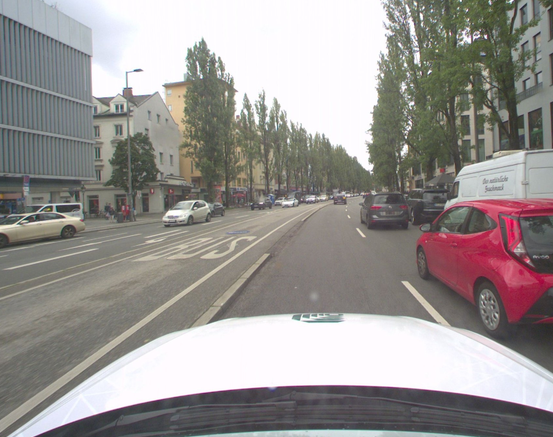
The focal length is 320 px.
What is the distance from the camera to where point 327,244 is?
9.63 meters

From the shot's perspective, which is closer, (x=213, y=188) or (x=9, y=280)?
(x=9, y=280)

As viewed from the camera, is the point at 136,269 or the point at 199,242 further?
the point at 199,242

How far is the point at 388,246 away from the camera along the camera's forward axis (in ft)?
29.2

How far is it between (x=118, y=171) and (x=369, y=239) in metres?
41.0

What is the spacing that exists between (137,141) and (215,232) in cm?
4195

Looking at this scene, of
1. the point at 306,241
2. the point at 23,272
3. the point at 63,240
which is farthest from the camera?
the point at 63,240

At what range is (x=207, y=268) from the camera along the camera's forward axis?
686cm

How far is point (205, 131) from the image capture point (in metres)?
46.1

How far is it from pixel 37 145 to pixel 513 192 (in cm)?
3691

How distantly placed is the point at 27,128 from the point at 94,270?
3064 cm

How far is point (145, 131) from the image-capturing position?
52.1 m

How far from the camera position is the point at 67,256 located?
10.8m

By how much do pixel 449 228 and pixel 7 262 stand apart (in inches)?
482

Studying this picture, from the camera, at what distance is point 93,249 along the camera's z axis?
12116mm

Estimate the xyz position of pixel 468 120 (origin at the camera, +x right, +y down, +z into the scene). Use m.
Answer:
(19.38, -9.73, 28.94)

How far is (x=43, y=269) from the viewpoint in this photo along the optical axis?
343 inches

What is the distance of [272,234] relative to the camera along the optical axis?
1199 centimetres

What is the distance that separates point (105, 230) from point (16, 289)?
54.7ft

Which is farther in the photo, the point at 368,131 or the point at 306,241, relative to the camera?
the point at 368,131

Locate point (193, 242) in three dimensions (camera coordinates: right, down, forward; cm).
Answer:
(-260, 76, 1079)

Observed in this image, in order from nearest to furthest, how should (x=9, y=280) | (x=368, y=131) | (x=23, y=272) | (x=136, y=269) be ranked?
(x=136, y=269)
(x=9, y=280)
(x=23, y=272)
(x=368, y=131)

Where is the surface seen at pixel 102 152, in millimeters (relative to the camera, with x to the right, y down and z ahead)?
(-25386, -9883, 49813)
